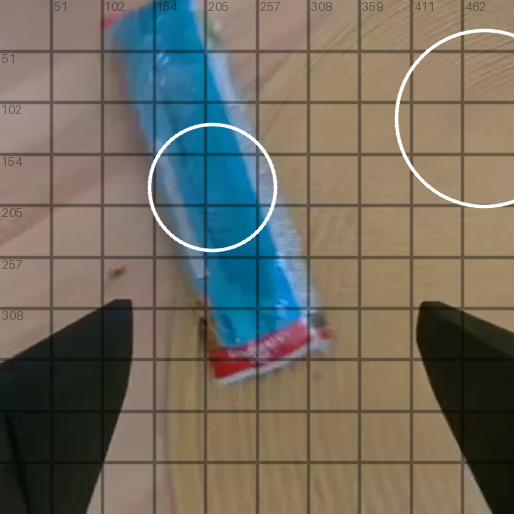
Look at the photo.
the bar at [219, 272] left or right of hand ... left
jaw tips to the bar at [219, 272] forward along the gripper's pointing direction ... 38 mm
